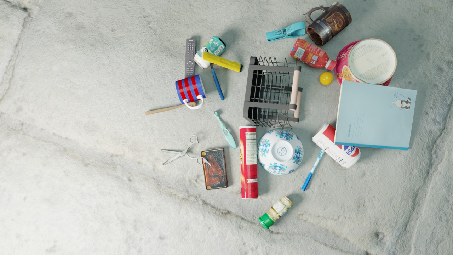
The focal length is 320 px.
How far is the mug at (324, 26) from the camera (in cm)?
97.7
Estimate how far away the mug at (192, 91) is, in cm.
99.0
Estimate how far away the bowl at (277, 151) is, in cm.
96.1
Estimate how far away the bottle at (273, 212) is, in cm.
96.3
